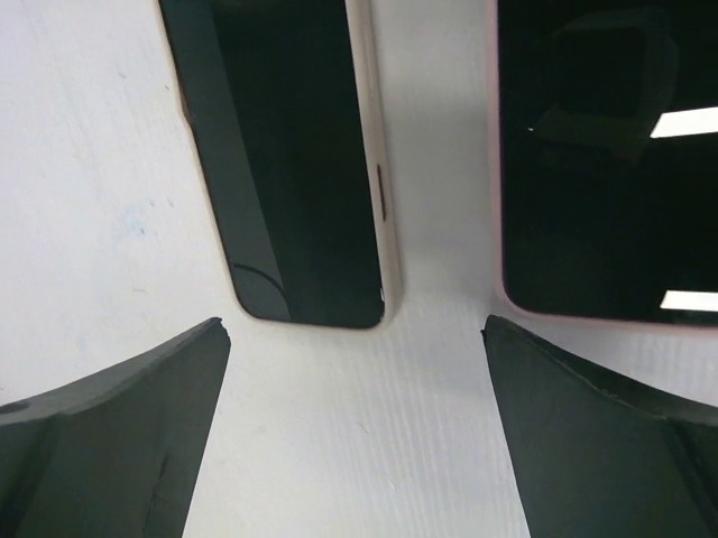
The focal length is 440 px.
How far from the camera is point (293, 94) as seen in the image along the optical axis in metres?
0.14

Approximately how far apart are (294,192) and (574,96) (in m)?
0.09

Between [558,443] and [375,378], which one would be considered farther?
[375,378]

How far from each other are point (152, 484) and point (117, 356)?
0.657 ft

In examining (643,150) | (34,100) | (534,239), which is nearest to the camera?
(643,150)

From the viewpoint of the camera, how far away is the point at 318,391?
0.21m

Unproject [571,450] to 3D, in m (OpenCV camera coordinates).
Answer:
(0.043, 0.036, 0.088)

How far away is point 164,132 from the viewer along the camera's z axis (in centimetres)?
18.6

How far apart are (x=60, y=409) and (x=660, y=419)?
9.5cm

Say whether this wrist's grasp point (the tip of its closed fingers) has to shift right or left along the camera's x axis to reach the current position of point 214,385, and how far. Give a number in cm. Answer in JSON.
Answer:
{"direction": "left", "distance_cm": 4.4}

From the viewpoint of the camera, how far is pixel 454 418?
0.18m

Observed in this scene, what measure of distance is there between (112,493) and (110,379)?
0.074 feet

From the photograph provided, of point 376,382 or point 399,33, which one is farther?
point 376,382

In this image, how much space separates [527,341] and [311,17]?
114mm

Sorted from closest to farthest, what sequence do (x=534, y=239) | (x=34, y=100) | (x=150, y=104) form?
(x=534, y=239) → (x=150, y=104) → (x=34, y=100)

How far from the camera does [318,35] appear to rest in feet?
0.44

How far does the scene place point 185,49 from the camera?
0.15 metres

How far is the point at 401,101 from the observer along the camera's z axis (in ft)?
0.46

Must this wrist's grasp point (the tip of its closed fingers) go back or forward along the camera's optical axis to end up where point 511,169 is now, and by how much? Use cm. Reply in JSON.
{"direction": "back", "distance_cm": 2.3}

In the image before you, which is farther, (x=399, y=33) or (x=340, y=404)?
(x=340, y=404)

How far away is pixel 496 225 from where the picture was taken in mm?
134

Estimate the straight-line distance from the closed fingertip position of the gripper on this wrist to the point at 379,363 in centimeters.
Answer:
4.1

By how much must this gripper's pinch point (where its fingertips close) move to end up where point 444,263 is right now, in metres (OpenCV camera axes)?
(0.031, -0.021, 0.006)

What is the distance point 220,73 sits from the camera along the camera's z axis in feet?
0.50

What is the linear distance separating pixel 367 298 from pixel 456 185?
0.171 ft

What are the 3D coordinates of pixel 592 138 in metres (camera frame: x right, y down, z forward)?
(0.061, -0.036, 0.115)

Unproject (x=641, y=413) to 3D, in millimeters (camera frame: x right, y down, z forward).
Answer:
(44, 22, 69)
